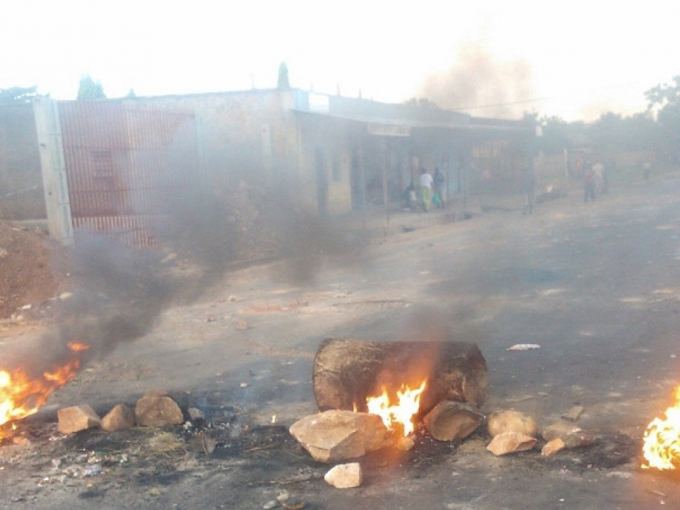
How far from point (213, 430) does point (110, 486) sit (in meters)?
0.94

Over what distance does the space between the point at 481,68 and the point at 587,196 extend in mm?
17342

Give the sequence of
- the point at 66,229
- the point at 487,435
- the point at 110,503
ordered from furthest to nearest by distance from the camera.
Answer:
the point at 66,229, the point at 487,435, the point at 110,503

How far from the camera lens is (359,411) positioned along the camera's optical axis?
4628mm

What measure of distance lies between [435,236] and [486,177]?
9640 mm

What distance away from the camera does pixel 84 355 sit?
608 cm

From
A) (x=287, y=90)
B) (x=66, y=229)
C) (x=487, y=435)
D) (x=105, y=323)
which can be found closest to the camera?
(x=487, y=435)

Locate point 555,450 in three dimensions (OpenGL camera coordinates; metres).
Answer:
(1.20, -1.09, -3.98)

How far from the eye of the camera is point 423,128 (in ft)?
57.4

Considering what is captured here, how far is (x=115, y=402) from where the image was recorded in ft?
17.6

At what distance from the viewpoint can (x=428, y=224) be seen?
59.8 feet

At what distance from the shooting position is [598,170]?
1004 inches

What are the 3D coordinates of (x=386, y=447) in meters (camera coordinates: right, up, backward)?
(0.28, -1.15, -4.21)

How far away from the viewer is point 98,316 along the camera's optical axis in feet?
27.3

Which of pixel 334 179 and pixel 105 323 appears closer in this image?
pixel 105 323

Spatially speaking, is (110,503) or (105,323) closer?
(110,503)

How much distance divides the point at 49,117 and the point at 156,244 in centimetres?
284

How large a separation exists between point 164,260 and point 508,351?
23.2 ft

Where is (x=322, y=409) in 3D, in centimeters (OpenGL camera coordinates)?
(-12, -104, -475)

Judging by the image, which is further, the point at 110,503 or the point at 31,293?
the point at 31,293

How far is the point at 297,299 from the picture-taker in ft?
30.3

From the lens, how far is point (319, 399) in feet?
15.5

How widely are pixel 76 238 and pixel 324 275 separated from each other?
4169 millimetres
